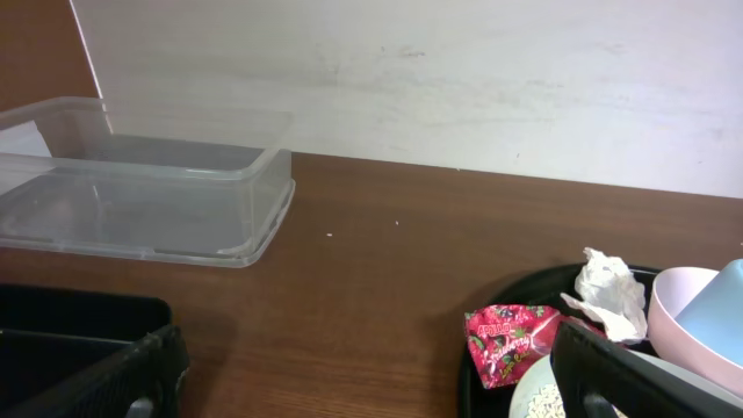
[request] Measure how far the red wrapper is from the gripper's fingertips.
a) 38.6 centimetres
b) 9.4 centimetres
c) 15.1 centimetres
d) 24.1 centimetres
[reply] d
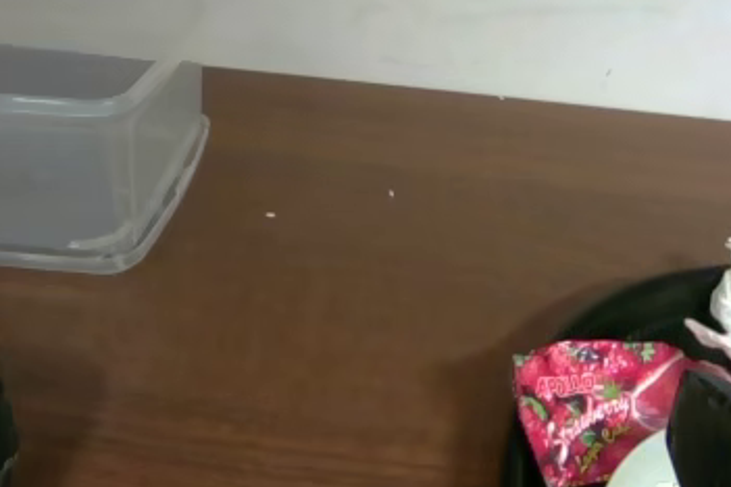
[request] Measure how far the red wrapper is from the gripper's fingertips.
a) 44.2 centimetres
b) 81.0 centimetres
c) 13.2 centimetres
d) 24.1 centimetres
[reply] d
